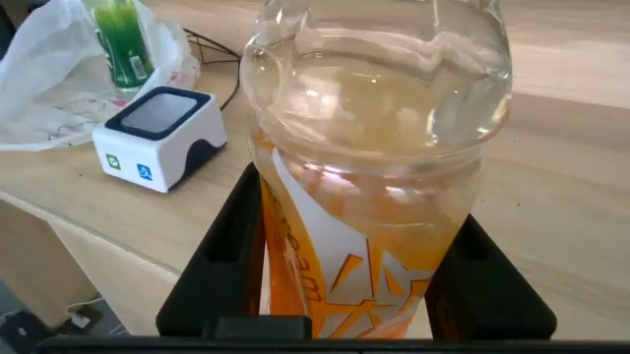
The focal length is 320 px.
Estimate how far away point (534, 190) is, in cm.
34.5
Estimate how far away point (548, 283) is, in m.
0.261
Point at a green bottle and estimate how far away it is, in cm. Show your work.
Position in the image: (119, 33)
Edges: (102, 47), (141, 32)
Apparent span = sqrt((141 - 102)^2 + (47 - 32)^2) = 42 px
Actual span: about 6.3 cm
Depth = focal length * actual span / apparent span = 320 * 6.3 / 42 = 48.0 cm
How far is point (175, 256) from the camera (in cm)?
28.8
